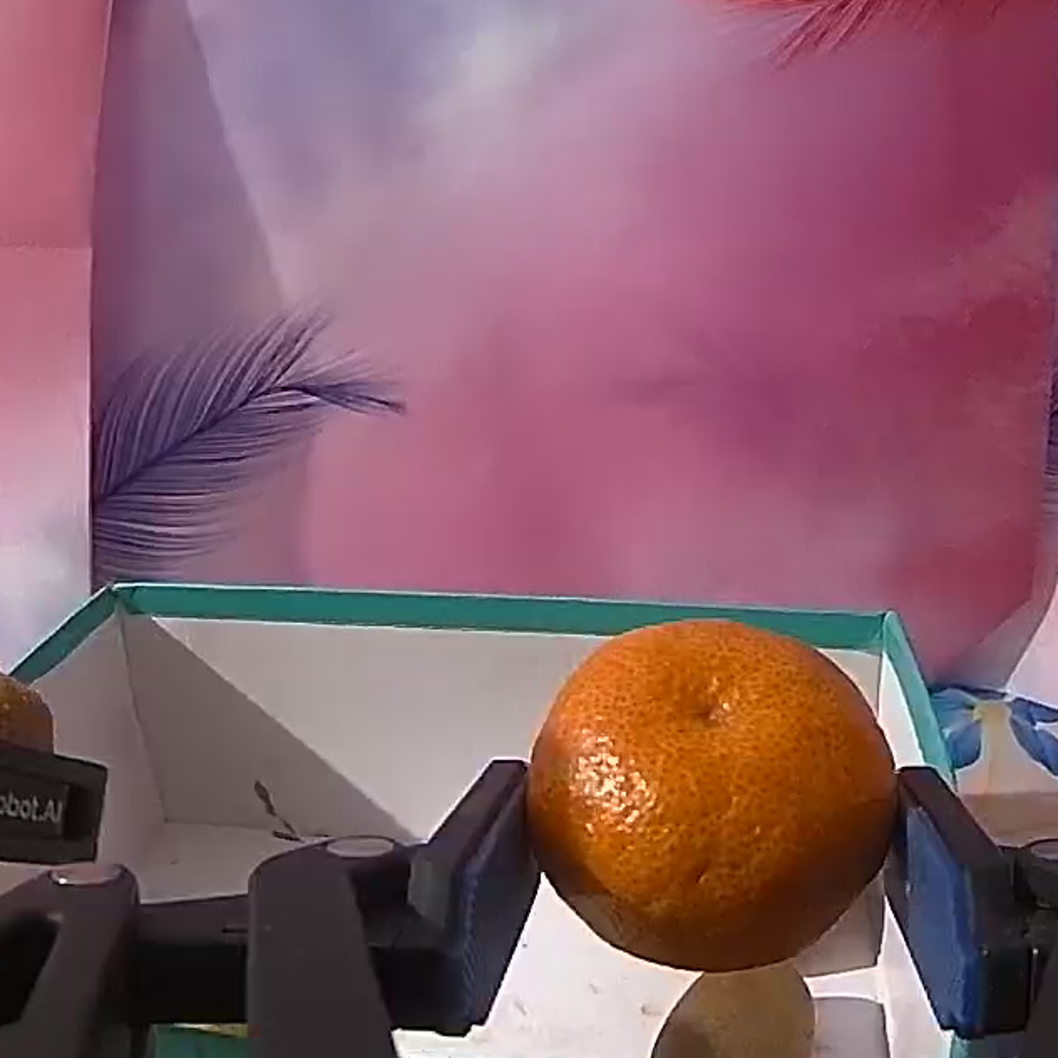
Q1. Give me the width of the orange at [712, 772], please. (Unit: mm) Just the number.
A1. 38

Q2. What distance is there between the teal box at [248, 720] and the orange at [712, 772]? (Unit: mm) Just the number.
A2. 371

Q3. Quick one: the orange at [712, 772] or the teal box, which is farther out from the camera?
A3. teal box

